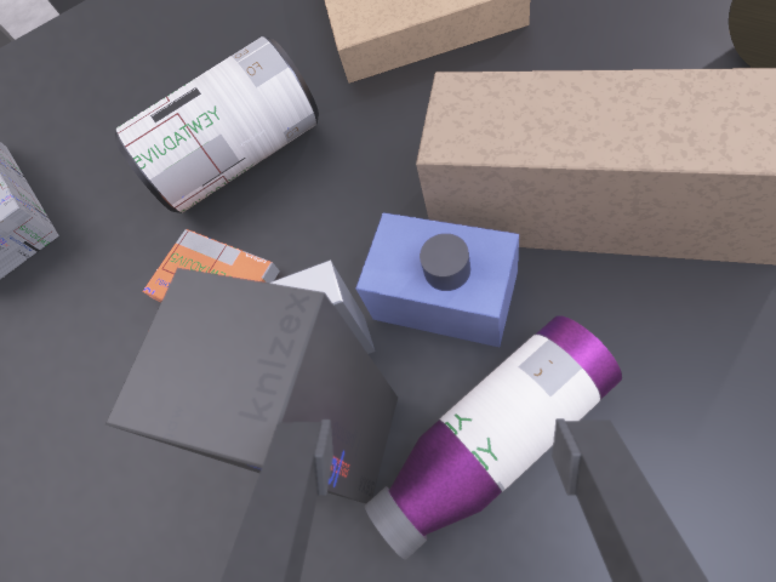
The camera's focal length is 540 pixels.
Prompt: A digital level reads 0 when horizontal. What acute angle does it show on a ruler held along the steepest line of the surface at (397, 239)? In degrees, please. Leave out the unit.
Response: 0

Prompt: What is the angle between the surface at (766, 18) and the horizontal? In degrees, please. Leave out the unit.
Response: 90

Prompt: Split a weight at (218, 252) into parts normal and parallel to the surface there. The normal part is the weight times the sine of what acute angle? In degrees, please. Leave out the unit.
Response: 90

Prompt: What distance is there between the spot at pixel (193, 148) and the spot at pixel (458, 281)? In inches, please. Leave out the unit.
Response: 8

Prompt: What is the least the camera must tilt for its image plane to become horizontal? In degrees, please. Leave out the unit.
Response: 28

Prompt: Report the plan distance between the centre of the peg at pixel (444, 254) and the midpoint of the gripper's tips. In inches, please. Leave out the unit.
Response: 4

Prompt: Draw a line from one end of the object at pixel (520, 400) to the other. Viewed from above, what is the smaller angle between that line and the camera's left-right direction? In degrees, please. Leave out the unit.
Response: 39

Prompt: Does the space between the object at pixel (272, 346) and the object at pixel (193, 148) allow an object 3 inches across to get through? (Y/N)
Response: Y

